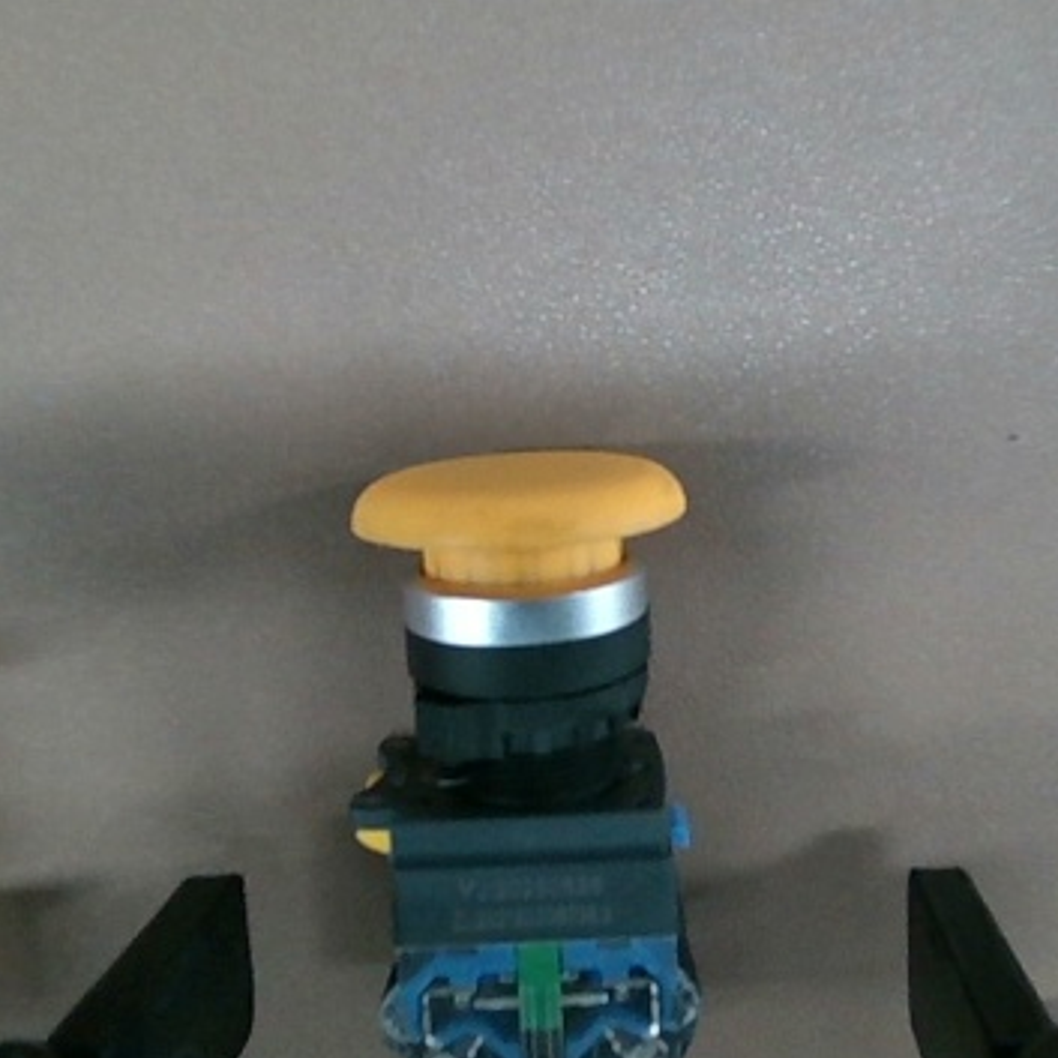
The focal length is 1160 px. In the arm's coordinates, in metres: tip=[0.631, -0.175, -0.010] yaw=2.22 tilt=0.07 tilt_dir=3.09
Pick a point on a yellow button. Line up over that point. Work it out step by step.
Yellow button: at (520, 654)
Where the gripper would land: (578, 897)
Offset right in the picture: about -0.006 m
Offset up in the picture: about 0.040 m
Picture right, in the arm's axes = (cos(yaw), sin(yaw)) = (cos(2.22), sin(2.22)) = (-0.605, 0.797)
Picture up, in the arm's axes = (-sin(yaw), cos(yaw)) = (-0.797, -0.605)
Move = offset right * picture right + offset up * picture up = -0.006 * (-0.605, 0.797) + 0.040 * (-0.797, -0.605) = (-0.028, -0.029) m
Goal = tip + move = (0.631, -0.175) + (-0.028, -0.029) = (0.603, -0.204) m
Distance to move = sqrt((-0.028)^2 + (-0.029)^2) = 0.040 m
Lined up before the move (within 0.02 m)? 0.040 >= 0.02, so no
